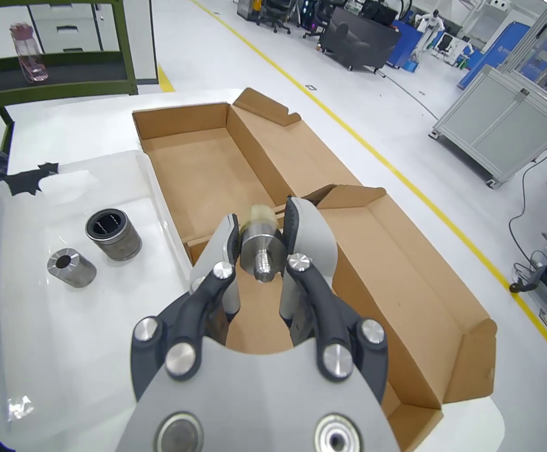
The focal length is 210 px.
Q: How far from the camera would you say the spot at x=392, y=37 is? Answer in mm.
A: Roughly 2995 millimetres from the viewpoint.
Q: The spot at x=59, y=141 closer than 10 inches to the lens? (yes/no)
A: No.
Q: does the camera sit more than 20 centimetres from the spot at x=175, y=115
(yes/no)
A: Yes.
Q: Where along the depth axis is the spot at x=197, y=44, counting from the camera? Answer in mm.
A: Close to 2281 millimetres.
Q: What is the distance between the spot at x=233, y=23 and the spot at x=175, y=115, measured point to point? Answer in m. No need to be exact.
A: roughly 4.13 metres
